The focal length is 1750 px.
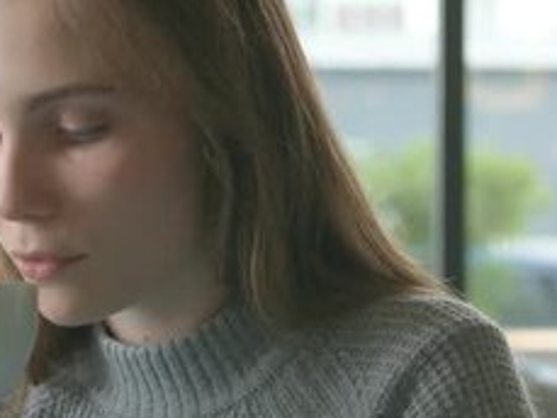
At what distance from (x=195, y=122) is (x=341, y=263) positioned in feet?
0.46

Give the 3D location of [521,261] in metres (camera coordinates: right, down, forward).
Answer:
(0.53, 0.11, 3.79)

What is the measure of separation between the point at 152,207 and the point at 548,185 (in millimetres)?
2891

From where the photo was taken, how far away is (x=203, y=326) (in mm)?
1053

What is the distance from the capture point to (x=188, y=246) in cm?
102

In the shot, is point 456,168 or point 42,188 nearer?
point 42,188

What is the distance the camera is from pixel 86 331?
1131 mm

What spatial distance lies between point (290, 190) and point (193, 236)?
0.07 meters

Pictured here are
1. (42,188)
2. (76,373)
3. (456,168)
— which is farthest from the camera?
(456,168)

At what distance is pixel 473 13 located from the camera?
3.76 meters

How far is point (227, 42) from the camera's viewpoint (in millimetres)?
998

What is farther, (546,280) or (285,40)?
(546,280)

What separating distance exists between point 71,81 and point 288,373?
22 cm

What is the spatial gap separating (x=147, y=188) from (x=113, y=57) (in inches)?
2.9

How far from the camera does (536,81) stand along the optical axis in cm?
377

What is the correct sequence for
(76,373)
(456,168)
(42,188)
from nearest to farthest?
(42,188) → (76,373) → (456,168)

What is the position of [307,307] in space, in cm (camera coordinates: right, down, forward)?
(2, 6, 104)

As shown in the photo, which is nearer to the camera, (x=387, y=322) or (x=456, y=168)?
(x=387, y=322)

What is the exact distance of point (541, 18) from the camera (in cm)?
378

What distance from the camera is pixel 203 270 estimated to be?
106cm

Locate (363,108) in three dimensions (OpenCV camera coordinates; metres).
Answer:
(0.18, -0.22, 3.79)

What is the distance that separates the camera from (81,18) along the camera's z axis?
949 mm

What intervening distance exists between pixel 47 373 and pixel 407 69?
8.94 ft
